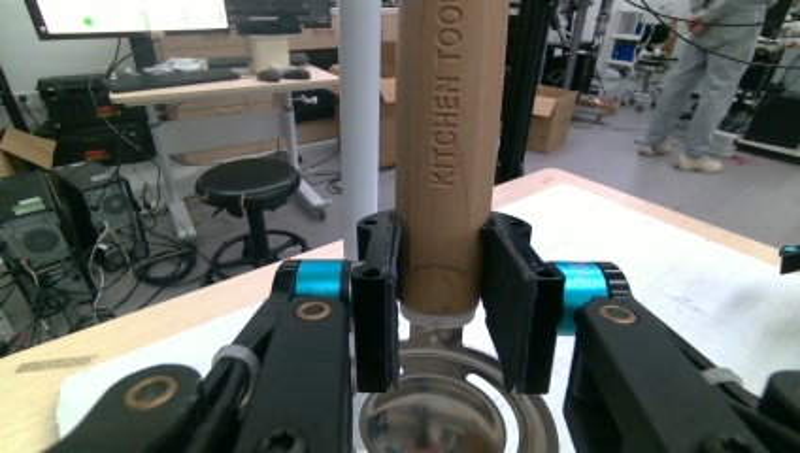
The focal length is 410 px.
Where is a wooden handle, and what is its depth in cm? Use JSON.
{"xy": [451, 33], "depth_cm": 8.3}
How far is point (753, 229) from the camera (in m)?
1.861
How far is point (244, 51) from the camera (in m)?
1.942
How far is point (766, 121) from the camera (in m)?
2.774
